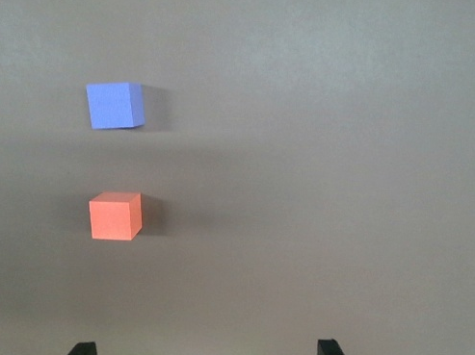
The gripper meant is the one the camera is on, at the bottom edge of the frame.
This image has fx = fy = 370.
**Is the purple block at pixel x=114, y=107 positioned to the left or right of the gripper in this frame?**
left

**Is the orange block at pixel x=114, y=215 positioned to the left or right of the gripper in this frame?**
left

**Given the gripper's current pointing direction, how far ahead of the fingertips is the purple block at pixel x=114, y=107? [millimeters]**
376 millimeters

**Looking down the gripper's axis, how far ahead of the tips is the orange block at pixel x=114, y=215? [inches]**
16.1 inches

